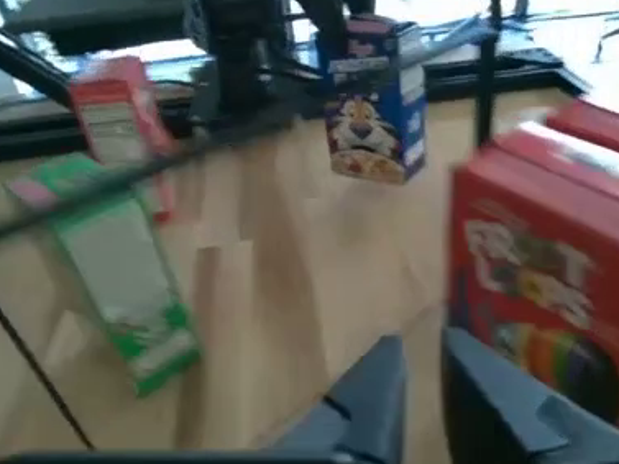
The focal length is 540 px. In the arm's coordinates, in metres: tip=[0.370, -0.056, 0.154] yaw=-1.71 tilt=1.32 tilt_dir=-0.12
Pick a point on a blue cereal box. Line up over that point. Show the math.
Blue cereal box: pixel (375, 120)
Going straight down, the gripper lands: below the picture
Offset right in the picture ≈ -0.016 m
Offset up in the picture ≈ 0.337 m
Picture right, in the arm's axes = (cos(yaw), sin(yaw)) = (cos(-1.71), sin(-1.71)) = (-0.139, -0.990)
Picture up, in the arm's axes = (-sin(yaw), cos(yaw)) = (0.990, -0.139)
Move = offset right · picture right + offset up · picture up = -0.016 · (-0.139, -0.990) + 0.337 · (0.990, -0.139) = (0.336, -0.031) m
New position = tip + move = (0.370, -0.056) + (0.336, -0.031) = (0.706, -0.087) m
Length of the move = √(0.336² + (-0.031)²) = 0.337 m
Already lined up (within 0.02 m)? 0.337 ≥ 0.02, so no
